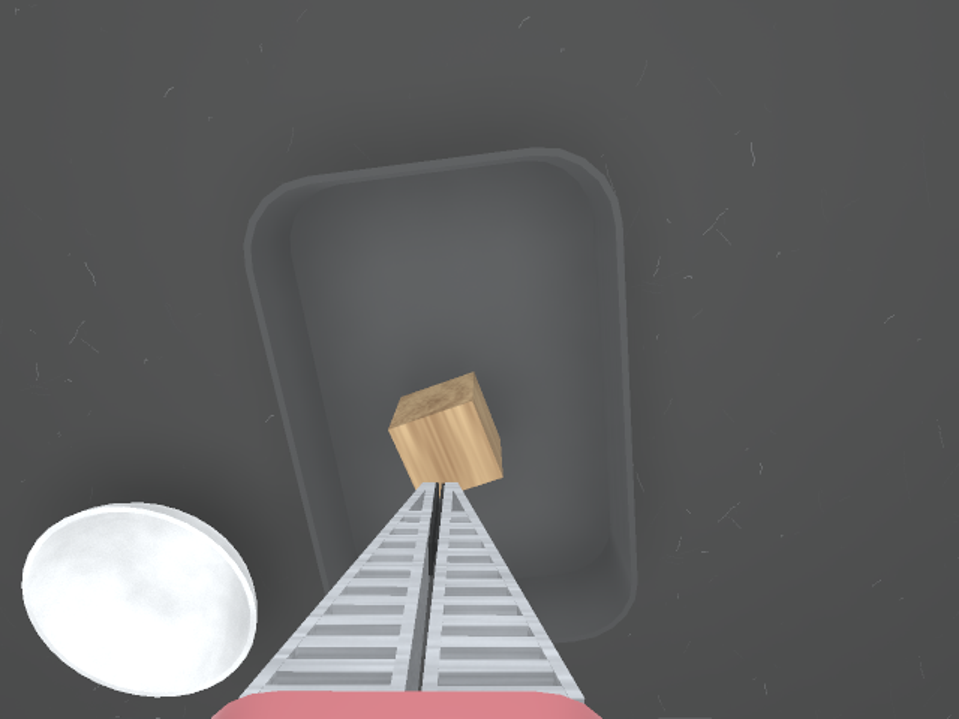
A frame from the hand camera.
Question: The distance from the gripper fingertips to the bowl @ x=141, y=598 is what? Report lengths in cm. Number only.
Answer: 24.9

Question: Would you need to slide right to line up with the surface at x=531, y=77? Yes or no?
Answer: Yes

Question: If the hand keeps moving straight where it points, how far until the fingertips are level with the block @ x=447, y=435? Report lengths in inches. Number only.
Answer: 2.8

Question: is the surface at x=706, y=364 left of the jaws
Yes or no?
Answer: No

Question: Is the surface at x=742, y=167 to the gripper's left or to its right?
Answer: right

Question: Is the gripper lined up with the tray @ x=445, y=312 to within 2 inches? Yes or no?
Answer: Yes

